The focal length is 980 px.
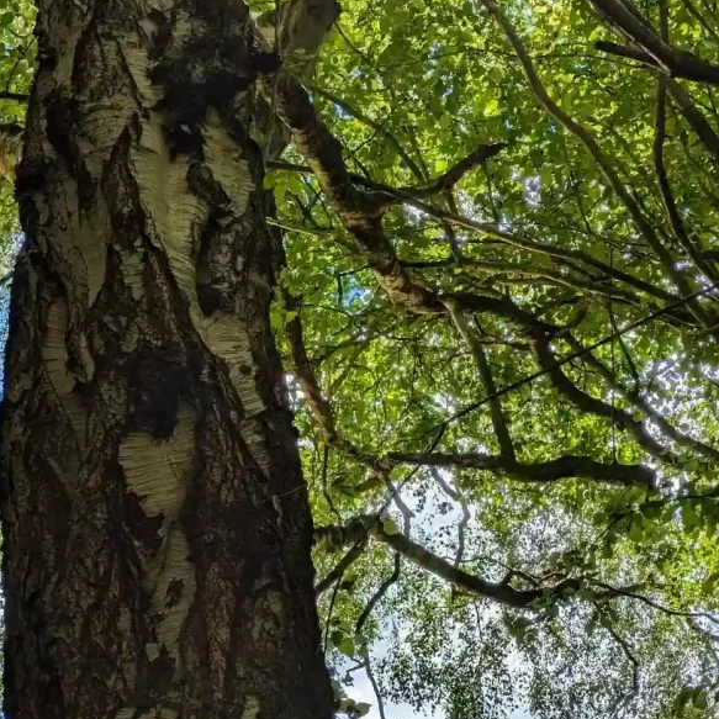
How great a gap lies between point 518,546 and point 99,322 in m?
5.91

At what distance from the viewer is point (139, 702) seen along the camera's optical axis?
1242 mm

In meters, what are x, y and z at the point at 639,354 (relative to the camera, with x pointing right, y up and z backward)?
(1.71, 0.04, -6.08)

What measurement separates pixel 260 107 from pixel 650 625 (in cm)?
725

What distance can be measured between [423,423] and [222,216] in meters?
3.88

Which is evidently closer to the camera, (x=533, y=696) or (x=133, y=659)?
(x=133, y=659)

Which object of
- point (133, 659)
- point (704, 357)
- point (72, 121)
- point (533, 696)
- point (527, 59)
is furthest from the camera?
point (533, 696)

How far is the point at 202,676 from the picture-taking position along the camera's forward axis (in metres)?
1.27

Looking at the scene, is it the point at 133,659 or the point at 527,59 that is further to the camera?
the point at 527,59

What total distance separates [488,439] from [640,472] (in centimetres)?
245

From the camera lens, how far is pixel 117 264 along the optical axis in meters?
1.50

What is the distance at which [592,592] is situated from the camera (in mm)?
3330

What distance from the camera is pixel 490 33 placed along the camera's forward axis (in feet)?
17.5

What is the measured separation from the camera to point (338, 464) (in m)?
5.20

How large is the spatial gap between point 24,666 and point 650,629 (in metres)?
7.58

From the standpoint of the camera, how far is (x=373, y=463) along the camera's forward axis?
357 centimetres

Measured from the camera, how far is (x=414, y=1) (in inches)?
203

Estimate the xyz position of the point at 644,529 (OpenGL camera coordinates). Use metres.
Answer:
(0.88, -0.52, -3.09)

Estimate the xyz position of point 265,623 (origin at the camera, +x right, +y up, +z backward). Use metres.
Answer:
(-0.13, -0.35, -1.33)

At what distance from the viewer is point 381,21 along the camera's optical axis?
481 centimetres

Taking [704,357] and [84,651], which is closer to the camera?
[84,651]

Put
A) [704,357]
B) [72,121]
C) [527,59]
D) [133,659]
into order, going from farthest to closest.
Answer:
[704,357] → [527,59] → [72,121] → [133,659]

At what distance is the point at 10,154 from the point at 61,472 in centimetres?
235
